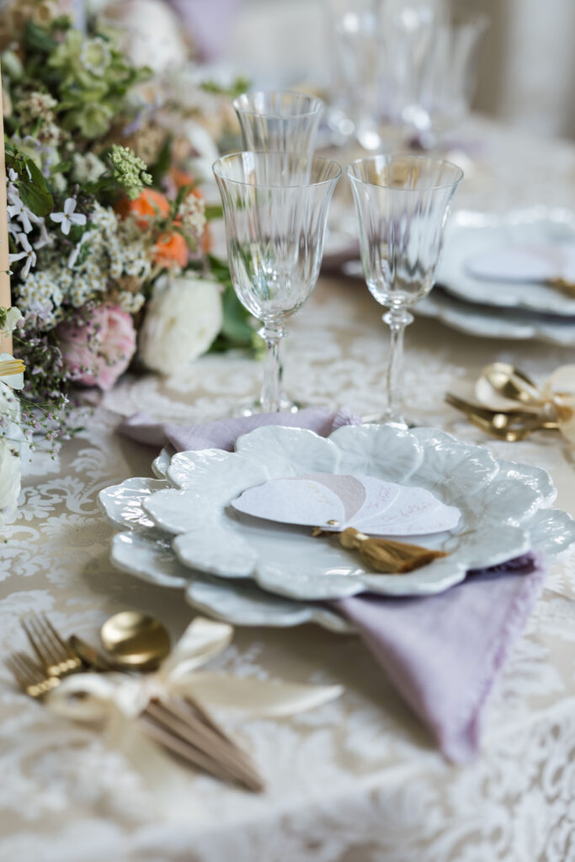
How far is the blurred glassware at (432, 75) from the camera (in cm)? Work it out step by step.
Opposite edges: (430, 0), (430, 149)
Physical span across the line of sight ~ 26.4 cm
Span in pixels = 149 - 0 = 149 px
Focal length ~ 860 px
Depth = focal length * physical span / span in pixels = 860 * 26.4 / 149 = 152.4 cm
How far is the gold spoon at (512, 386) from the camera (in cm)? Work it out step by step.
Opposite edges: (475, 392), (539, 392)
Physical span across the line of sight ~ 7.3 cm
Span in pixels = 539 - 475 = 64 px
Depth = focal length * physical span / span in pixels = 860 * 7.3 / 64 = 98.1 cm
